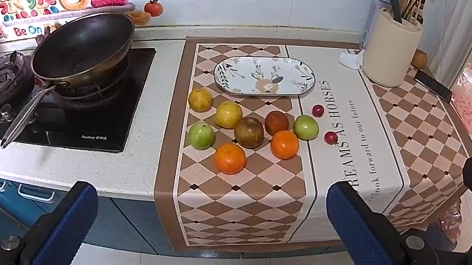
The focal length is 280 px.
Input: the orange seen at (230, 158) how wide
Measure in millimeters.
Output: roughly 63 millimetres
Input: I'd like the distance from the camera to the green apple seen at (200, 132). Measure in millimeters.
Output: roughly 589 millimetres
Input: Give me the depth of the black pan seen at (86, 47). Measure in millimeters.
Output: roughly 782 millimetres
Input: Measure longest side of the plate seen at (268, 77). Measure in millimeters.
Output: roughly 281 millimetres
